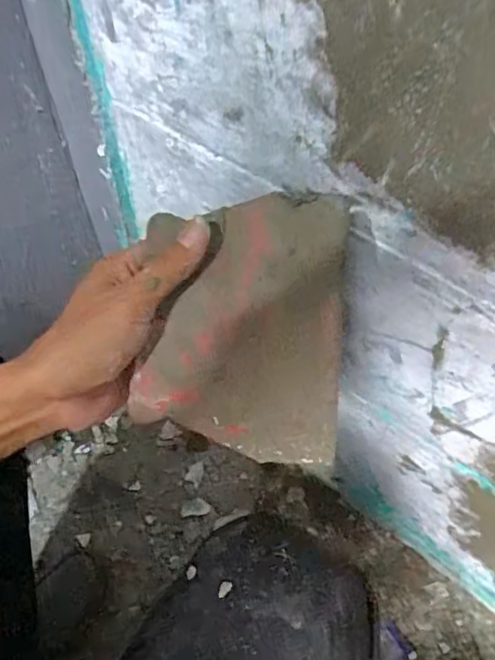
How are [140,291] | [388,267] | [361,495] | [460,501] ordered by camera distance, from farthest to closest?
1. [361,495]
2. [460,501]
3. [388,267]
4. [140,291]

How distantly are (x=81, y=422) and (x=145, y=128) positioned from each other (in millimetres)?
327

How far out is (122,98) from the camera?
54.0cm

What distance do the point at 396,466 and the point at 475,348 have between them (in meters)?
0.242

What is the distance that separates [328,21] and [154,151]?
0.263 m

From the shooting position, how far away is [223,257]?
0.365 meters

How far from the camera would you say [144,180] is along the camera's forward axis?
2.001ft

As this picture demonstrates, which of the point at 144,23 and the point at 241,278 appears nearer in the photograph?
the point at 241,278

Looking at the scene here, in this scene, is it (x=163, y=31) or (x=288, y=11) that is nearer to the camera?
(x=288, y=11)

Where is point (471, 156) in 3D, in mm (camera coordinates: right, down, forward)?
(125, -96, 324)

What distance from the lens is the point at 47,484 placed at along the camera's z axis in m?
0.814

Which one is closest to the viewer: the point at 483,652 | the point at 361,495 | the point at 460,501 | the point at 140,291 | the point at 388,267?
the point at 140,291

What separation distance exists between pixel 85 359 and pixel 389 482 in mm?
455

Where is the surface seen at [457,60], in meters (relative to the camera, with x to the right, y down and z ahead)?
(0.107, -0.137, 0.298)

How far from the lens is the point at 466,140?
12.59 inches

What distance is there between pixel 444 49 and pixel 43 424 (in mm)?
307

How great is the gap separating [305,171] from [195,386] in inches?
7.34

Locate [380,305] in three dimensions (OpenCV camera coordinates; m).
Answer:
(0.108, -0.019, 0.459)

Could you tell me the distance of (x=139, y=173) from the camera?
1.973ft

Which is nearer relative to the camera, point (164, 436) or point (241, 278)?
point (241, 278)

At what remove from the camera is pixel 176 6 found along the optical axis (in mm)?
418

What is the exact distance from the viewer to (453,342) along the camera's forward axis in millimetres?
425

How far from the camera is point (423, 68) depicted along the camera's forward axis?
1.035 feet
